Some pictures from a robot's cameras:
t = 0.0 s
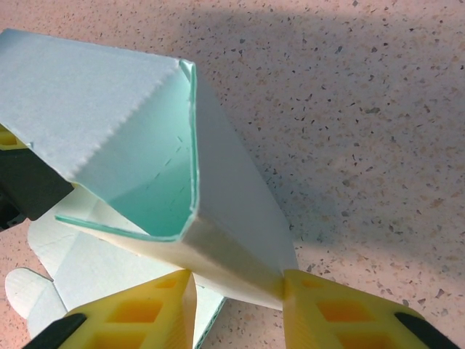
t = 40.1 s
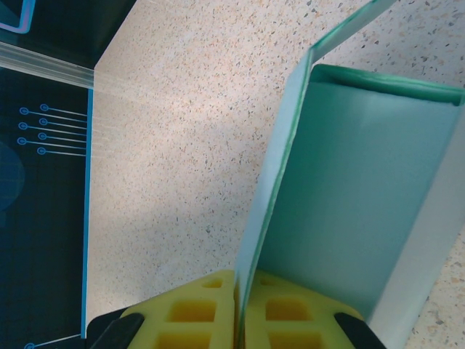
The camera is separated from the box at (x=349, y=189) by 9 centimetres.
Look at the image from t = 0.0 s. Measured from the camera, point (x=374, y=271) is 15 centimetres away.
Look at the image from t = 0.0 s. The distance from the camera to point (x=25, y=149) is 16 centimetres.
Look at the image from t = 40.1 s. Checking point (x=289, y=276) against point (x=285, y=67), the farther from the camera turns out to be point (x=285, y=67).
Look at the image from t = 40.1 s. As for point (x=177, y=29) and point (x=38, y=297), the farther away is point (x=38, y=297).
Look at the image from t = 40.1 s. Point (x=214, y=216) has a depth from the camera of 29 centimetres.
